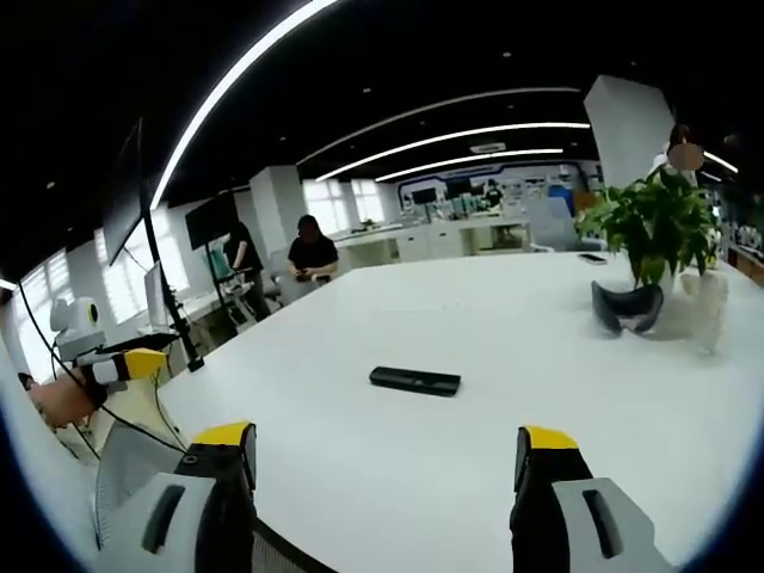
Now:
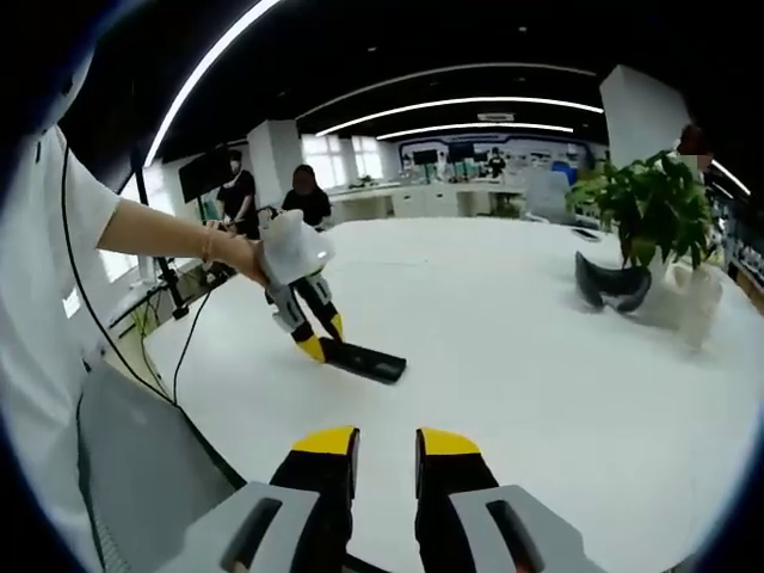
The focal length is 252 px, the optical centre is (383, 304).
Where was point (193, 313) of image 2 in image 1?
[212, 363]
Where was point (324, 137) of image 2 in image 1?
[324, 182]
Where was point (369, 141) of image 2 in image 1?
[368, 184]
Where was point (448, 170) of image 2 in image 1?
[447, 207]
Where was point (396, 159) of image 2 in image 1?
[396, 200]
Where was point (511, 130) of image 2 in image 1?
[504, 159]
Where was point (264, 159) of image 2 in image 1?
[267, 205]
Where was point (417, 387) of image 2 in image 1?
[461, 434]
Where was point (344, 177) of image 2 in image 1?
[346, 221]
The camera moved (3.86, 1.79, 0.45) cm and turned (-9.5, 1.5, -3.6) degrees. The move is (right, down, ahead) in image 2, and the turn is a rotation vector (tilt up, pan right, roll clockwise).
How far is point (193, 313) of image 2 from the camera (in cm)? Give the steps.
In image 1: (212, 363)
Lens distortion: too large to triangulate
Estimated depth ≈ 60.3 cm
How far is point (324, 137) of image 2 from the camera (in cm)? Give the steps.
In image 1: (324, 182)
Lens distortion: too large to triangulate
Estimated depth ≈ 405.4 cm
